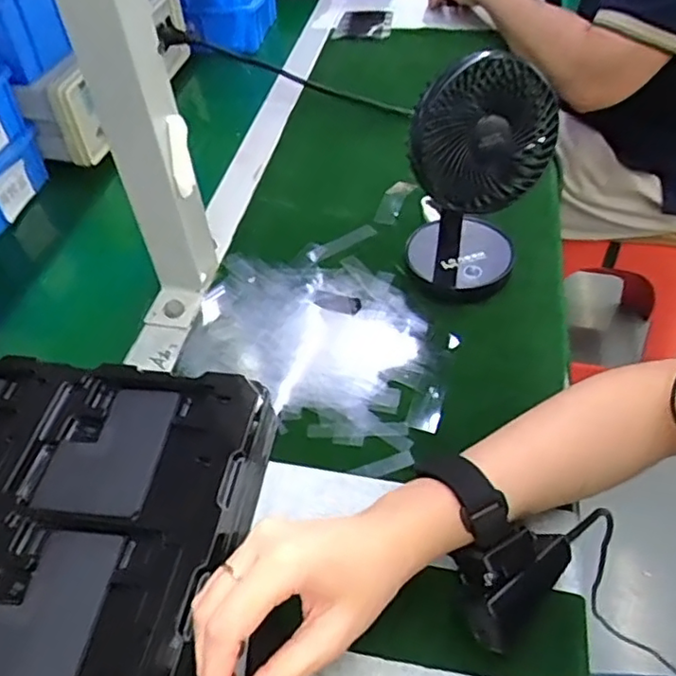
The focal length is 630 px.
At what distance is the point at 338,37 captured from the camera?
103.6 centimetres

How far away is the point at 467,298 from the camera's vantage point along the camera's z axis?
525 mm

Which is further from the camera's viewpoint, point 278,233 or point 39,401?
point 278,233

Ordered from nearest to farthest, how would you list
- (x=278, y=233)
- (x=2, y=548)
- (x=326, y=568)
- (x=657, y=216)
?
(x=326, y=568) → (x=2, y=548) → (x=278, y=233) → (x=657, y=216)

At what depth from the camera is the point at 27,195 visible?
0.675m

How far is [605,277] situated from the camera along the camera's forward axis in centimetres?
179.7

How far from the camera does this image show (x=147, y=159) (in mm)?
452

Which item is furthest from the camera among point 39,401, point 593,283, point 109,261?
point 593,283

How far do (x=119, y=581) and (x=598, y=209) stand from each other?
1077mm

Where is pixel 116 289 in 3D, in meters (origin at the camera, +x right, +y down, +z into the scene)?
(-0.266, -0.059, 0.754)

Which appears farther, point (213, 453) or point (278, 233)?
point (278, 233)

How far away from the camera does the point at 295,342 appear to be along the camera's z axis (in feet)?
1.671

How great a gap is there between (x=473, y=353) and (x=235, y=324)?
0.199 m

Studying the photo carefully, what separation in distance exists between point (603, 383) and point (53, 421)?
0.363 m

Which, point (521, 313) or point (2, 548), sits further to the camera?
point (521, 313)

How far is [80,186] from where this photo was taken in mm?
705

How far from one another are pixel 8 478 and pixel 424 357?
11.81 inches

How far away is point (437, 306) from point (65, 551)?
32.9 cm

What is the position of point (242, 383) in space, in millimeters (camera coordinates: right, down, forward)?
(-62, 30, 411)

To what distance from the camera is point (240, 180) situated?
2.250 feet

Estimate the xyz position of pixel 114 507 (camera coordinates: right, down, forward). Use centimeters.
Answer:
(-13.1, 10.0, 36.8)

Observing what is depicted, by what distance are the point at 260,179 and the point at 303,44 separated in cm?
55.3

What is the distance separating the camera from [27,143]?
664 millimetres
